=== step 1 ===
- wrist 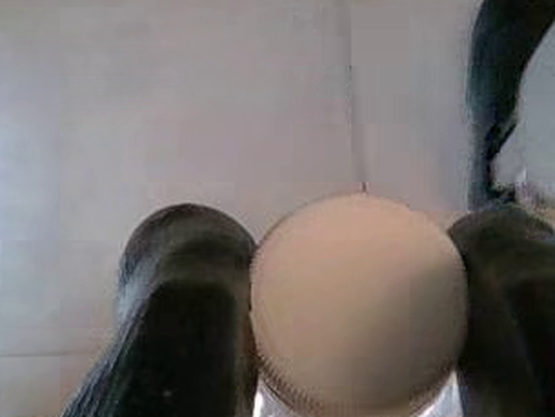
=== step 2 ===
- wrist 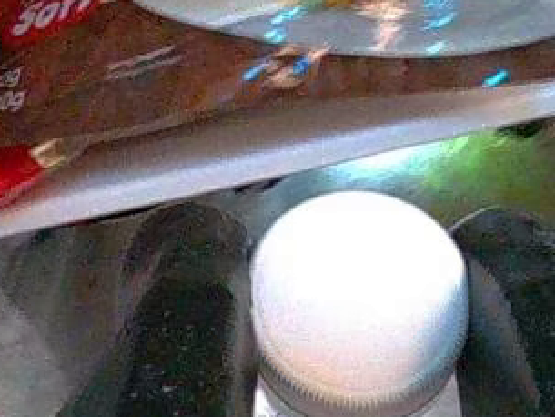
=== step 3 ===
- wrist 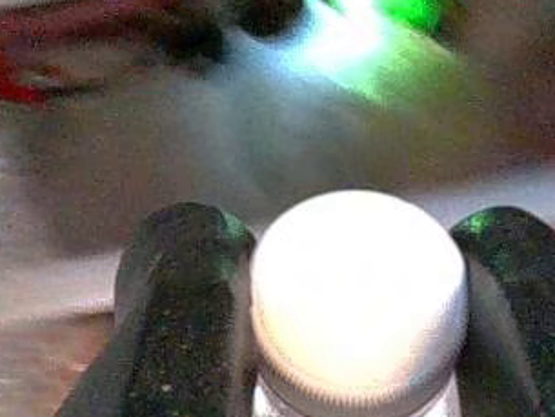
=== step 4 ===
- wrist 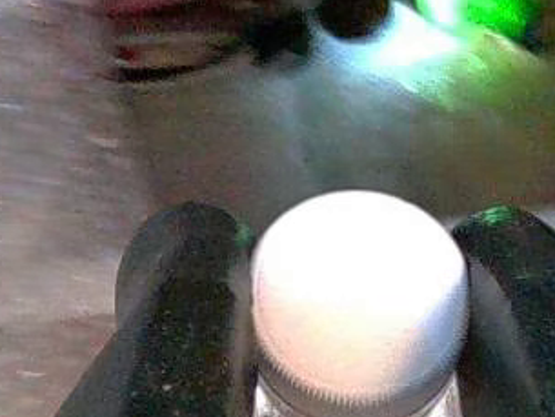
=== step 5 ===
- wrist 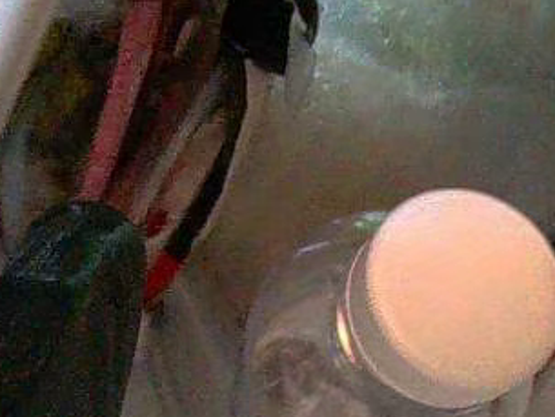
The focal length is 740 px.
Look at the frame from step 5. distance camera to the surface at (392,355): 9.0 centimeters.
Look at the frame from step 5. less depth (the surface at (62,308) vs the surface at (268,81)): The surface at (62,308).
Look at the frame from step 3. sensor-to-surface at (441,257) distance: 8.5 centimeters.
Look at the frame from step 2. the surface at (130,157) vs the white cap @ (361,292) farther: The surface at (130,157).
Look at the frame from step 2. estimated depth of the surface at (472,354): 8.8 centimeters.
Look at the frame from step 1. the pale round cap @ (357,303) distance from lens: 8.5 centimeters.
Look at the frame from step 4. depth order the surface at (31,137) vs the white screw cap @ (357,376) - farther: The surface at (31,137).
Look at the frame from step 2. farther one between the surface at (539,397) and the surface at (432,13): The surface at (432,13).
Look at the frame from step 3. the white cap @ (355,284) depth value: 8.4 centimeters.
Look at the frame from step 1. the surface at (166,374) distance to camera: 6.5 centimeters.
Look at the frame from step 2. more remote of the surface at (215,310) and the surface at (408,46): The surface at (408,46).
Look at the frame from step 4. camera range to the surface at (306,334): 8.2 centimeters.
